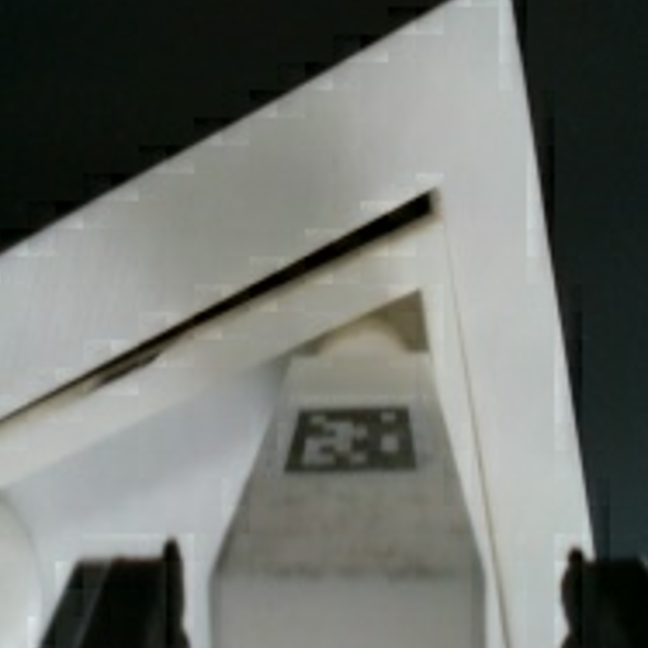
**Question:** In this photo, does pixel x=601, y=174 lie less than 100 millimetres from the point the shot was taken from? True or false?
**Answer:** false

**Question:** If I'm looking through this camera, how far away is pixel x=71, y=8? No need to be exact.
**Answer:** 146 millimetres

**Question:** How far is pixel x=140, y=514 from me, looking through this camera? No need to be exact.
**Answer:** 153 millimetres

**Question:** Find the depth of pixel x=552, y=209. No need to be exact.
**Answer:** 138 millimetres

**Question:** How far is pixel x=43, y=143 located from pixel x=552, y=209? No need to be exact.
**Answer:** 135 millimetres

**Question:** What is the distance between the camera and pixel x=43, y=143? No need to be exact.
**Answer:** 150 millimetres

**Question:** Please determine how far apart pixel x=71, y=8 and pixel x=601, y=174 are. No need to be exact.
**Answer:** 139 millimetres

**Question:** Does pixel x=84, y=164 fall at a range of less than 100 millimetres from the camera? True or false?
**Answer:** false

